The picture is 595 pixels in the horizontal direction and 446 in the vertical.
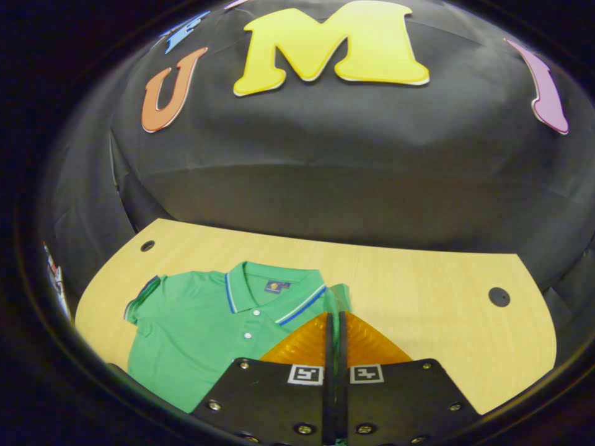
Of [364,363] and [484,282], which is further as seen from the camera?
[484,282]

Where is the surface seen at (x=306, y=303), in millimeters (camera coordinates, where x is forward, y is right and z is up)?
(281, 10, -140)

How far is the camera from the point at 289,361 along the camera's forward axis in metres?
0.076

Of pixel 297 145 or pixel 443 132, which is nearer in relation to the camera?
pixel 443 132

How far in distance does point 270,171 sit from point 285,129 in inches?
3.89

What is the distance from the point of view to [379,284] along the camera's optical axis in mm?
289

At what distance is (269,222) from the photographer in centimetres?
45.0

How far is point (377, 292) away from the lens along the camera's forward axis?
0.274m

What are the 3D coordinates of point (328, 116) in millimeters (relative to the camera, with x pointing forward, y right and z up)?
(282, 42, 202)

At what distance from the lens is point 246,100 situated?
0.307 meters

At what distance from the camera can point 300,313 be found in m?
0.272

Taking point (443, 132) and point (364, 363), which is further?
point (443, 132)

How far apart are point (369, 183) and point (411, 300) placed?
236 mm

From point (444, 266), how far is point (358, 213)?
0.209m

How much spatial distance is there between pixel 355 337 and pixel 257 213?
0.386m

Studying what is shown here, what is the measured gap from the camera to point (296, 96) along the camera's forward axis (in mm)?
279

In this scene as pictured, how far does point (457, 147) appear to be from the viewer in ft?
0.725

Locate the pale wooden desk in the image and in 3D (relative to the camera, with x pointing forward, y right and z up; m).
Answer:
(432, 291), at (0.247, 0.215, -0.129)
